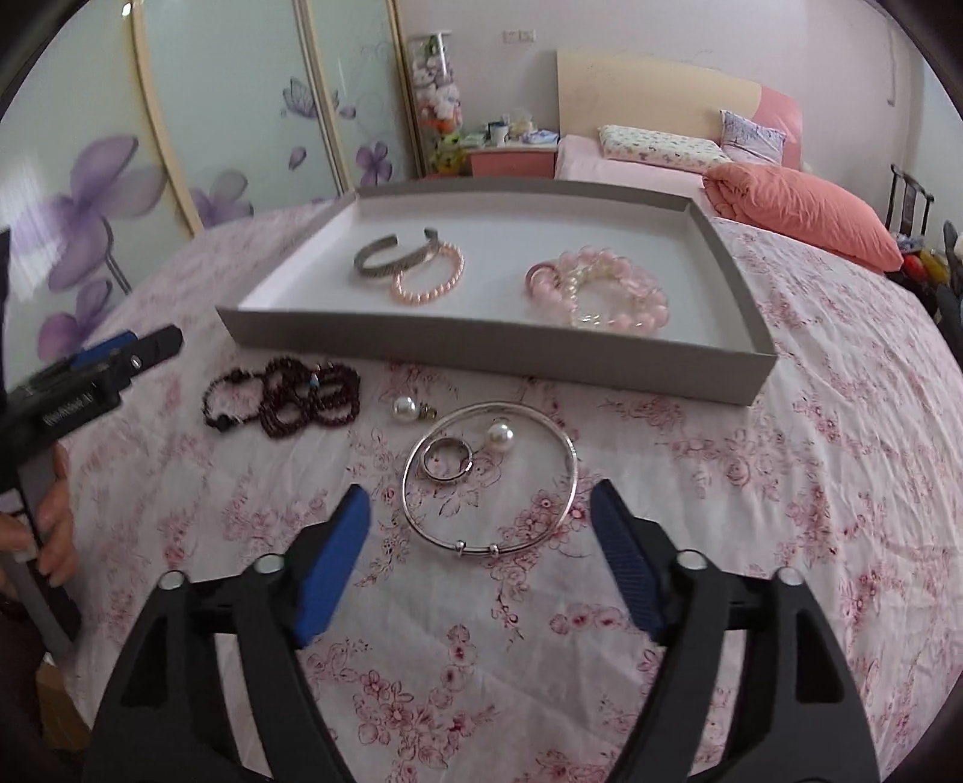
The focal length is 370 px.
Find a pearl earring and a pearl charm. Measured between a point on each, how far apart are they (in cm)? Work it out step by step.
Pearl earring: pixel (406, 409), depth ≈ 16.0 cm
Pearl charm: pixel (499, 438), depth ≈ 14.8 cm
Difference across the image ≈ 4.2 cm
Depth difference = 16.0 − 14.8 = 1.2 cm
Total distance = √(difference across the image² + depth difference²) = √(4.2² + 1.2²) = 4.4 cm
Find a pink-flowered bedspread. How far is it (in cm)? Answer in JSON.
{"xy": [506, 670], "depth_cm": 9.5}
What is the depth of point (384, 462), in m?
0.152
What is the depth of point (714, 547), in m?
0.111
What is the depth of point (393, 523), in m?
0.134
